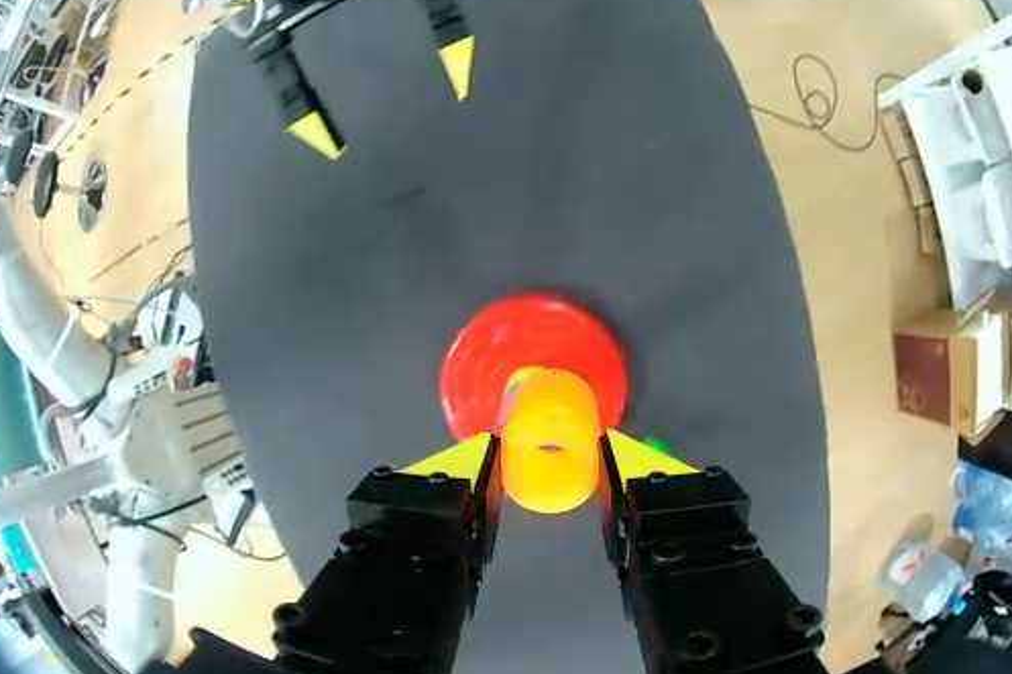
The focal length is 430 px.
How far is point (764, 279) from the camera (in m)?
0.400
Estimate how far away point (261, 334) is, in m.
0.397
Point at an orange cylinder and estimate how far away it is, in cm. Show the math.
Pixel: (550, 428)
Edge pixels: (501, 439), (597, 439)
Span in pixels = 597 - 501 = 96 px
True span: about 2.6 cm
Distance = focal length * true span / span in pixels = 430 * 2.6 / 96 = 11.6 cm
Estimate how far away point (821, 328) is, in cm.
112.4
